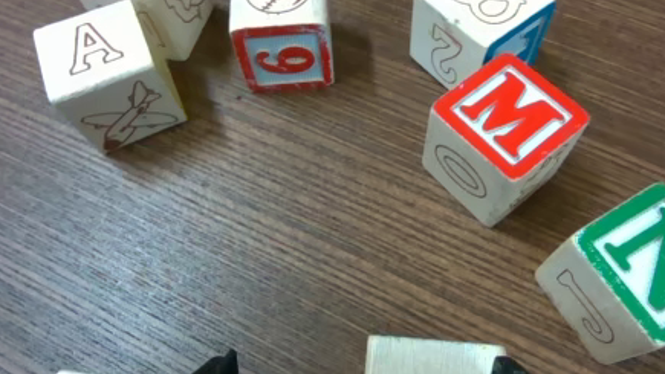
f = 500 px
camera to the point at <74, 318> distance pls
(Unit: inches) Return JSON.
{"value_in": 5.6}
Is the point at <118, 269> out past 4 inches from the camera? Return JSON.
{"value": true}
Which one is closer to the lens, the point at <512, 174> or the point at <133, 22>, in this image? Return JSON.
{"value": "point at <512, 174>"}
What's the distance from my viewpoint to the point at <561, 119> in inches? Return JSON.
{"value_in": 4.8}
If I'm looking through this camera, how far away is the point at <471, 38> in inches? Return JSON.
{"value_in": 5.4}
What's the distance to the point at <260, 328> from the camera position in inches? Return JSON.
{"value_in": 5.4}
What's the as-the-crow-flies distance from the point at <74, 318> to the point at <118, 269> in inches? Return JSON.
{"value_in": 0.7}
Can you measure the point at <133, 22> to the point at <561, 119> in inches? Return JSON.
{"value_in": 4.8}
